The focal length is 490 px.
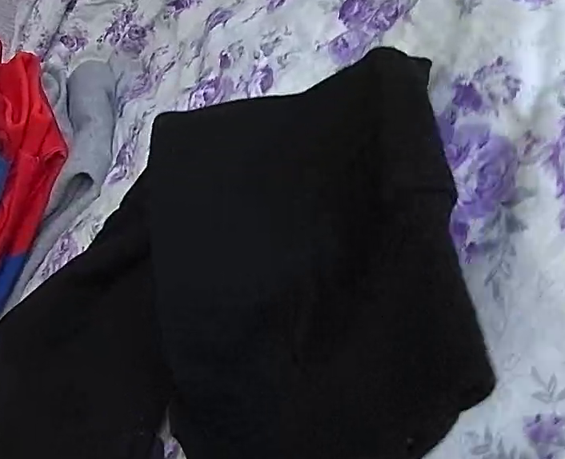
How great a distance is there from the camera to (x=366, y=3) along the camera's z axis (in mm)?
195

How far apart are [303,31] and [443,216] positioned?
0.460 feet

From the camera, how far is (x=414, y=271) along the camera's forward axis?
114 millimetres

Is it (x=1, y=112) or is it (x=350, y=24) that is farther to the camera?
(x=1, y=112)

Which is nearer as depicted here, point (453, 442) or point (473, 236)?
point (453, 442)

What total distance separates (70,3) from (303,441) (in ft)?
1.77

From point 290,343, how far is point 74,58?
50.1 centimetres

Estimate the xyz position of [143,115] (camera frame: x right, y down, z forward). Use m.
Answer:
(-0.091, -0.080, 0.320)

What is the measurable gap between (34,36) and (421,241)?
1.905 ft

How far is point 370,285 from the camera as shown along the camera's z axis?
0.12 meters

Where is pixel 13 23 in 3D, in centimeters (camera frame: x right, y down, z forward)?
(-35.6, -30.6, 57.2)

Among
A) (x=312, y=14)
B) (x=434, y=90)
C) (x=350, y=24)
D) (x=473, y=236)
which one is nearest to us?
(x=473, y=236)

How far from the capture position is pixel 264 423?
11.8cm

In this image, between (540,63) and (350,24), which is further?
(350,24)

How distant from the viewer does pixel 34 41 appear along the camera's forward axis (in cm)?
52.2

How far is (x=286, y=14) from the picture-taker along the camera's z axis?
9.50 inches

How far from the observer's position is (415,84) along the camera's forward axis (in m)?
0.14

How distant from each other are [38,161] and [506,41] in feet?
1.07

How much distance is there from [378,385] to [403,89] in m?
0.08

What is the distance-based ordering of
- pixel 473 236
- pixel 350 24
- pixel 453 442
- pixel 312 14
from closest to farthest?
pixel 453 442 → pixel 473 236 → pixel 350 24 → pixel 312 14

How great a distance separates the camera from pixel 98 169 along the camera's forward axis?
0.34 m

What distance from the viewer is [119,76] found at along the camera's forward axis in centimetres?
42.6

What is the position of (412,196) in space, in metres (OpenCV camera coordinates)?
(0.032, -0.009, 0.118)
